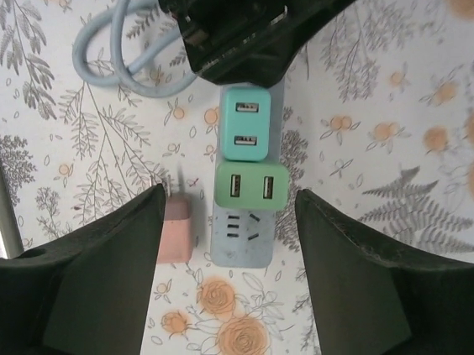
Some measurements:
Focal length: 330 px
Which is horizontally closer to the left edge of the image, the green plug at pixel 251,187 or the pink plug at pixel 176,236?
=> the pink plug
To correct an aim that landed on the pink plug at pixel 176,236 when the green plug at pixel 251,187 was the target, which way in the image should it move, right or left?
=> right
